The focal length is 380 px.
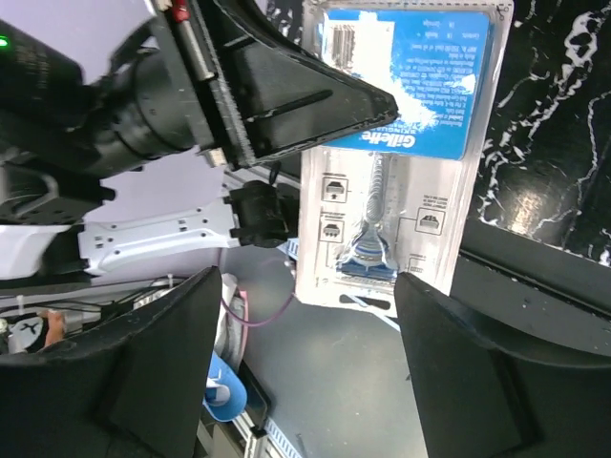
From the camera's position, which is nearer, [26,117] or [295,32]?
[26,117]

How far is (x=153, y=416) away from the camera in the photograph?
0.087 m

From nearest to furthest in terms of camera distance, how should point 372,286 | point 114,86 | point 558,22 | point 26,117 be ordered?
1. point 26,117
2. point 114,86
3. point 372,286
4. point 558,22

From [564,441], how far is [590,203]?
13.74 inches

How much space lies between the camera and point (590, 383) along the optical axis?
4.6 centimetres

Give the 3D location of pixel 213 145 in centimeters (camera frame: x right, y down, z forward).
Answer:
(-5.0, -4.5, 19.3)

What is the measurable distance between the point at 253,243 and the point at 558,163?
1.193 feet

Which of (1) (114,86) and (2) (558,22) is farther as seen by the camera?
(2) (558,22)

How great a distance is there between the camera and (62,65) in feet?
0.629

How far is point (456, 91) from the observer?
0.182 meters

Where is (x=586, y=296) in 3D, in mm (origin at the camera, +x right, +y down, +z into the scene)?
(256, 58, 341)

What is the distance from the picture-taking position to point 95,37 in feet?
1.939

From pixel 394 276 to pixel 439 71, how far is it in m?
0.124

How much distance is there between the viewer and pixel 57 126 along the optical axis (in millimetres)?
201

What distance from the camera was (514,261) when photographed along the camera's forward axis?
1.278ft

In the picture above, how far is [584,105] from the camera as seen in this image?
32.7cm

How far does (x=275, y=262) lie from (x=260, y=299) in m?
0.093

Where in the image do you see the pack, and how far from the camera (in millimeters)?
(401, 144), 199 millimeters
